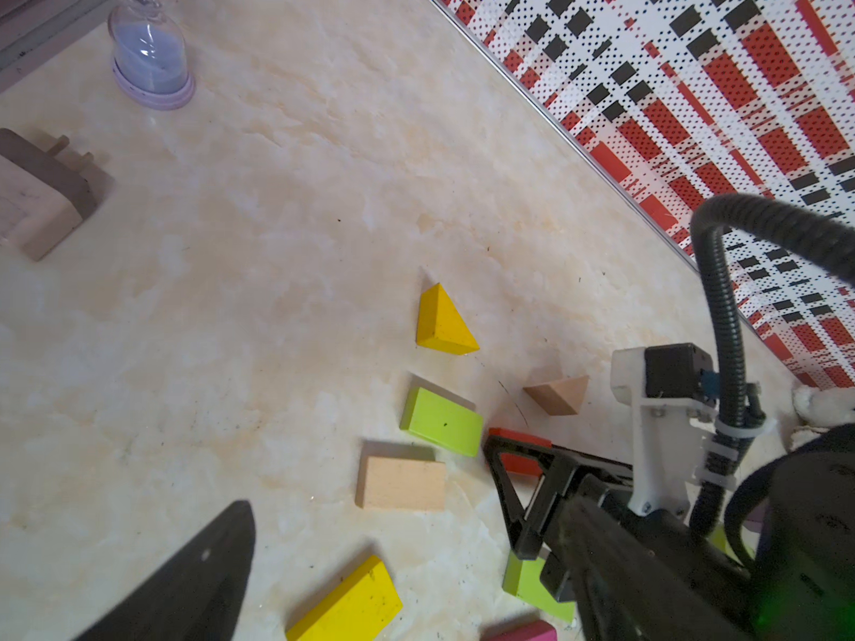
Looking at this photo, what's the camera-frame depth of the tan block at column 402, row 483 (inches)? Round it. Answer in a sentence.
The tan block at column 402, row 483 is at a depth of 9 in.
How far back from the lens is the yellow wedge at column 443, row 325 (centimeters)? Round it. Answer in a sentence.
From the lens, the yellow wedge at column 443, row 325 is about 26 cm away.
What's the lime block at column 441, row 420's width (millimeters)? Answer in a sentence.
For the lime block at column 441, row 420, the width is 32 mm.
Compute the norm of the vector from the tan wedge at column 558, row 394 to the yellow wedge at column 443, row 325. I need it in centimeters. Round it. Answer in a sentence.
The segment joining the tan wedge at column 558, row 394 and the yellow wedge at column 443, row 325 has a length of 12 cm.
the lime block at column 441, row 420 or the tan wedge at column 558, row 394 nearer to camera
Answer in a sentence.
Of the lime block at column 441, row 420 and the tan wedge at column 558, row 394, the camera is closer to the lime block.
